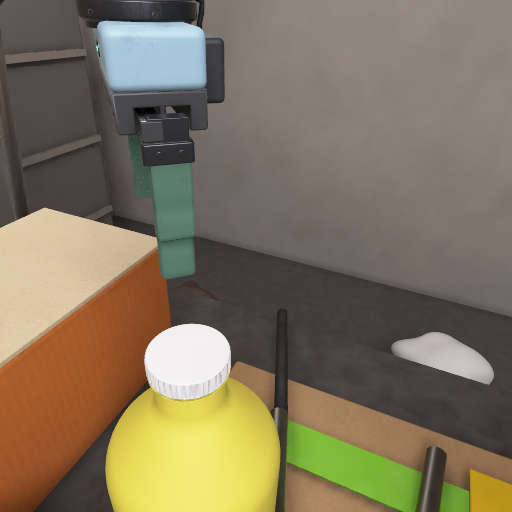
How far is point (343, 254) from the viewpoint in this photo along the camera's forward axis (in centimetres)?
219.0

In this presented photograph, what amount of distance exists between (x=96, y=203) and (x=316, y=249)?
1.16 metres

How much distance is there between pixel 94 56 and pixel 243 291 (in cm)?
154.0

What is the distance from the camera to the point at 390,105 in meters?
1.75

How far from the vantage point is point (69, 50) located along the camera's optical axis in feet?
5.22

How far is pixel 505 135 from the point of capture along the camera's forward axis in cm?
163.3

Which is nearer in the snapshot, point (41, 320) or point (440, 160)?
point (41, 320)

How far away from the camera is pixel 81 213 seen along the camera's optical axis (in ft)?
6.16

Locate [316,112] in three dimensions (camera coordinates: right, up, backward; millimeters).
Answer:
(283, 670, -1896)

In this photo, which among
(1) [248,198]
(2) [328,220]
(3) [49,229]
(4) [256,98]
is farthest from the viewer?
(1) [248,198]

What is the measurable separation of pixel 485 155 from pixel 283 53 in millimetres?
980

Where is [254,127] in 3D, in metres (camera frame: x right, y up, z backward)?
(-0.008, 0.651, -2.057)

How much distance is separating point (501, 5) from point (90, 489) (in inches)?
73.52

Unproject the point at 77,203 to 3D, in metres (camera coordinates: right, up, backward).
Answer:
(-0.810, 0.238, -1.842)

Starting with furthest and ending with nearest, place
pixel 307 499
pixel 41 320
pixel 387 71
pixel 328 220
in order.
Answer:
pixel 328 220 > pixel 387 71 > pixel 307 499 > pixel 41 320

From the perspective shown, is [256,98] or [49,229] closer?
[49,229]

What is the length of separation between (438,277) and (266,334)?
1.55 meters

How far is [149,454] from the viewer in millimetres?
321

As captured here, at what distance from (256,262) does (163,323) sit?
167.3cm

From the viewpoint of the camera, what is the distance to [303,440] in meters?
0.55

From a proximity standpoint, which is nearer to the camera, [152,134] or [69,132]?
[152,134]

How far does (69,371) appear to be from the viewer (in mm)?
477

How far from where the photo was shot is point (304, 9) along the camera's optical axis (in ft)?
5.63
